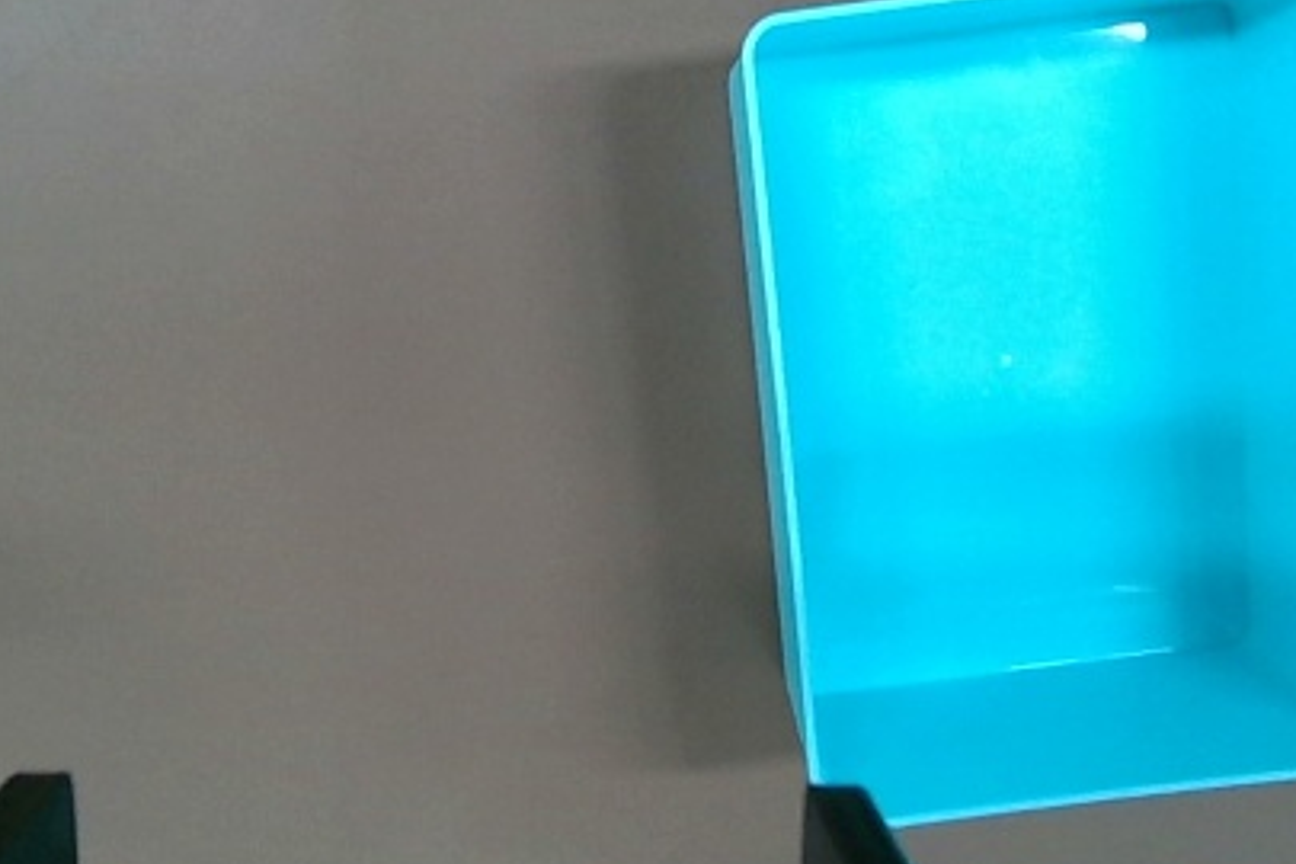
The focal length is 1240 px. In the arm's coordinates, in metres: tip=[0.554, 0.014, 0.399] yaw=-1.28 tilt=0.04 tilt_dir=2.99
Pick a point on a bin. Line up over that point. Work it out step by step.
Bin: at (1083, 750)
Where the gripper would land: (515, 349)
Offset right in the image ~ 0.238 m
Offset up in the image ~ -0.162 m
Image right, in the arm's axes = (cos(yaw), sin(yaw)) = (cos(-1.28), sin(-1.28)) = (0.287, -0.958)
Image up, in the arm's axes = (-sin(yaw), cos(yaw)) = (0.958, 0.287)
Move = offset right * image right + offset up * image up = 0.238 * (0.287, -0.958) + (-0.162) * (0.958, 0.287) = (-0.087, -0.274) m
Goal = tip + move = (0.554, 0.014) + (-0.087, -0.274) = (0.467, -0.260) m
Length of the move = sqrt((-0.087)**2 + (-0.274)**2) = 0.287 m
Lined up before moving (within 0.02 m)? 0.287 >= 0.02, so no
